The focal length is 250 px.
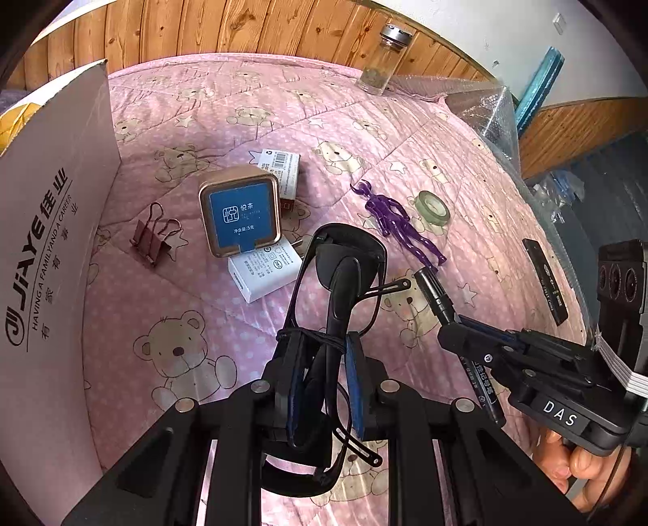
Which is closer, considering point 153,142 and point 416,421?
point 416,421

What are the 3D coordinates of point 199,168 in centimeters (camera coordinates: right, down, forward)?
(-11.8, -10.0, 19.9)

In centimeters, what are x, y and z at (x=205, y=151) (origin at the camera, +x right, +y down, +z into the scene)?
(-12.2, -12.6, 21.2)

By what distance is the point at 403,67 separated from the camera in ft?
1.580

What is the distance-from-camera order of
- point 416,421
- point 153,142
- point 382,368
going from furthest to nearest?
point 153,142 → point 382,368 → point 416,421

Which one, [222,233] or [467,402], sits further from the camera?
[222,233]

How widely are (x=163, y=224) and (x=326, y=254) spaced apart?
0.134 metres

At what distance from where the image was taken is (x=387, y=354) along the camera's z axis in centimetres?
17.3

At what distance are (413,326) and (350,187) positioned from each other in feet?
0.491

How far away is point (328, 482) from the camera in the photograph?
0.266 feet

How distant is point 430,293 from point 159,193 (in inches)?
9.16

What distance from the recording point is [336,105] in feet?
1.141

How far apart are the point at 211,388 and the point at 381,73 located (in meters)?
0.631

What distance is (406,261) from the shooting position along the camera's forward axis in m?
0.220

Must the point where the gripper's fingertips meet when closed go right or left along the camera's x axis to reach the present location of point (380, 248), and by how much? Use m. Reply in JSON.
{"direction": "right", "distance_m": 0.034}

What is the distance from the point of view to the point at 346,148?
284mm

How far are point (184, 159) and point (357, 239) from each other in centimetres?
19.1

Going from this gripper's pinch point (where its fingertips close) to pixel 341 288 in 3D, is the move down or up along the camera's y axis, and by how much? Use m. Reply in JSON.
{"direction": "up", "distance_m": 0.028}

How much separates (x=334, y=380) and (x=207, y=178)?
12.9 cm

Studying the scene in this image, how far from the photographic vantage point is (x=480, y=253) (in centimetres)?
27.1

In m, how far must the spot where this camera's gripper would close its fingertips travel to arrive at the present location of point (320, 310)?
0.044

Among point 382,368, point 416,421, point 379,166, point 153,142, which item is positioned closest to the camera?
point 416,421

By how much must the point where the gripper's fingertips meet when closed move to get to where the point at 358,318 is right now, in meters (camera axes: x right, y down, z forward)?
(0.026, -0.003, 0.049)

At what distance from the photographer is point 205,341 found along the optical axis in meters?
0.139

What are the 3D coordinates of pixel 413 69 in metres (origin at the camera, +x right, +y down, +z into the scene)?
(0.252, -0.577, 0.488)

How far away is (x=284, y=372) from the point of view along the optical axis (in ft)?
0.287

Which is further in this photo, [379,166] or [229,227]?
[379,166]
